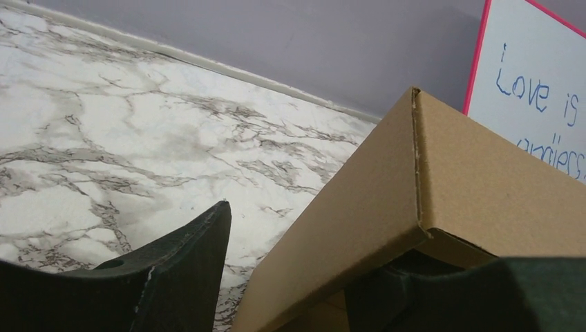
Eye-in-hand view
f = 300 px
Operator: Assuming grippers parked at each side edge of the image and the closer one picks things up, will the left gripper pick up the cardboard near <438, 190>?
Robot: no
Operator: A person stands in front of the camera, facing it. Which of their hands, left or right, is nearer to the cardboard near <438, 190>?
Robot: left
Operator: Which half of the frame is the worse place to drop a tool that must not touch the part of the whiteboard near <526, 96>, right or left?
Robot: right
